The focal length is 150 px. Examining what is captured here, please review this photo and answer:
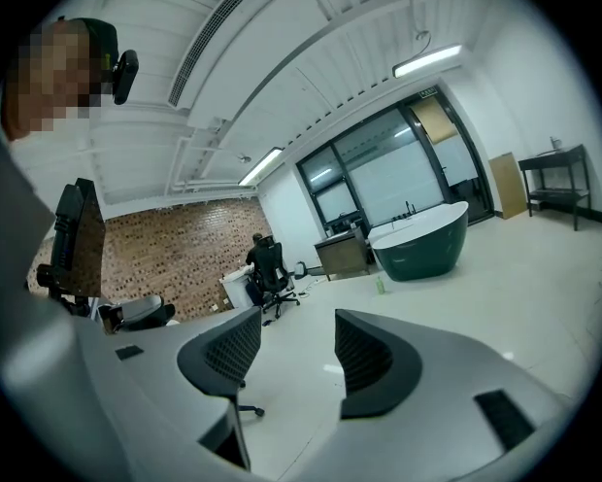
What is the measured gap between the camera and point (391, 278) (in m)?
1.731

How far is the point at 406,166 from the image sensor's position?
2192 millimetres

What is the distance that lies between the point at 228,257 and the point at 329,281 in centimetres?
206.7

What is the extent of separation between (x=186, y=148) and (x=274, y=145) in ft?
5.797

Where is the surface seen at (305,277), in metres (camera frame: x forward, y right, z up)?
(3.427, 0.105, -0.866)

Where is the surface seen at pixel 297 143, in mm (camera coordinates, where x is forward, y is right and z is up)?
(2714, -62, 2030)

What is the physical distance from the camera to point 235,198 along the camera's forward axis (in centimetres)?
331.2

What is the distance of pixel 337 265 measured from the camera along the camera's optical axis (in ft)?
8.046

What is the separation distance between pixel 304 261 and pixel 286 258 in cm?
55.9

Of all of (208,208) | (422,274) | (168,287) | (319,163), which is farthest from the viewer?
(319,163)

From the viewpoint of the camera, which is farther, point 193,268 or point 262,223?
point 262,223

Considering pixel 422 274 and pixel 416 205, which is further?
pixel 416 205

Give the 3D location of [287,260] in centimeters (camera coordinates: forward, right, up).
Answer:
(394.5, -35.6, -54.2)

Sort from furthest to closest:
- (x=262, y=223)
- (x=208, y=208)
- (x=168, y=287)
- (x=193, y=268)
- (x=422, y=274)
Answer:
(x=262, y=223) → (x=208, y=208) → (x=193, y=268) → (x=168, y=287) → (x=422, y=274)

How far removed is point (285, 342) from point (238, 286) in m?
1.340

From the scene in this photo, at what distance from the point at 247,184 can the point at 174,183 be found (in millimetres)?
1643

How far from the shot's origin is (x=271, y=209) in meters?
3.754

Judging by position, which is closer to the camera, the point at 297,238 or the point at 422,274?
the point at 422,274

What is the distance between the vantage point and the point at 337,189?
117.99 inches

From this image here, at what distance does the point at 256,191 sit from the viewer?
148.67 inches

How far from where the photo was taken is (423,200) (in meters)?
2.197

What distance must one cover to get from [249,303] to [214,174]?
101.63 inches

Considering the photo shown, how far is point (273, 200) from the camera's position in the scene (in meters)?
3.630
